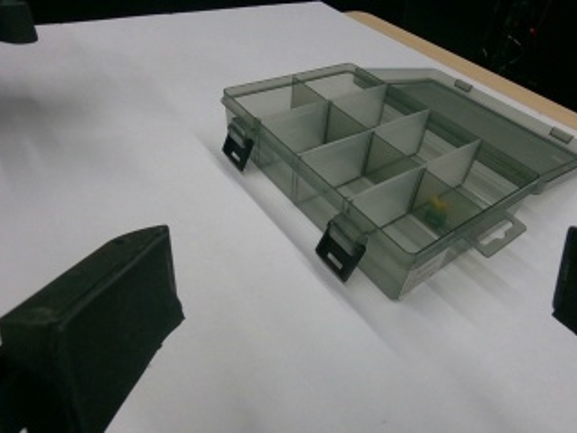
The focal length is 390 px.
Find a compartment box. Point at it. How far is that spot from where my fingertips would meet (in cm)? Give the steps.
Where the fingertips would meet: pixel (362, 238), depth ≈ 11.2 cm
Compartment box: pixel (406, 161), depth ≈ 25.6 cm
Forward = object depth - fingertip depth = 25.6 - 11.2 = 14.4 cm
Right of the fingertips ≈ 4.0 cm
Down from the fingertips ≈ -4.2 cm
Distance = √(forward² + right² + down²) = √(14.4² + 4.0² + (-4.2)²) = 15.5 cm
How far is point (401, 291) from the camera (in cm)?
21.2
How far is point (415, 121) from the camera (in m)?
0.301
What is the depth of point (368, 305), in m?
0.217
